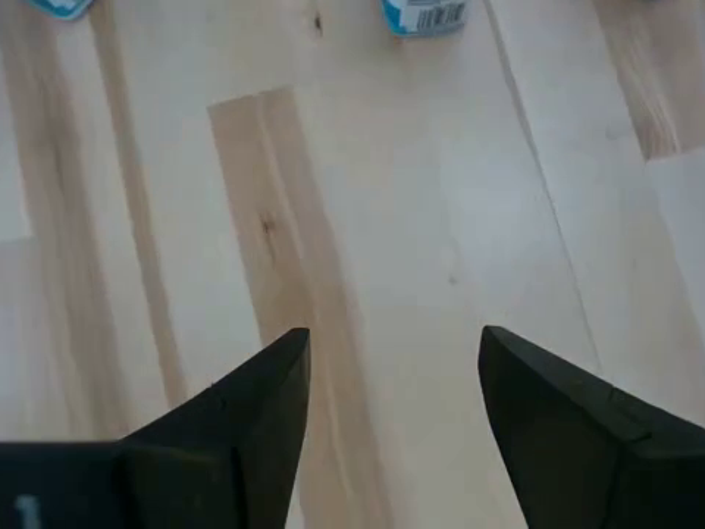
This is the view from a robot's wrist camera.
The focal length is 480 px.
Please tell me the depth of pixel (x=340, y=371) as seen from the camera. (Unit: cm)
Pixel (x=340, y=371) sits about 19.6 cm away.

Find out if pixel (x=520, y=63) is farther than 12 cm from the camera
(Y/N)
Y

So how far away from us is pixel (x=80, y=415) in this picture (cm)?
I'd estimate 19.7 cm.

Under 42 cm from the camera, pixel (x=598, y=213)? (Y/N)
Y

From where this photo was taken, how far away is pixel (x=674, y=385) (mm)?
Looks like 191 mm.

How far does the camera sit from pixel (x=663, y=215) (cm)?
Estimated at 19.9 cm.

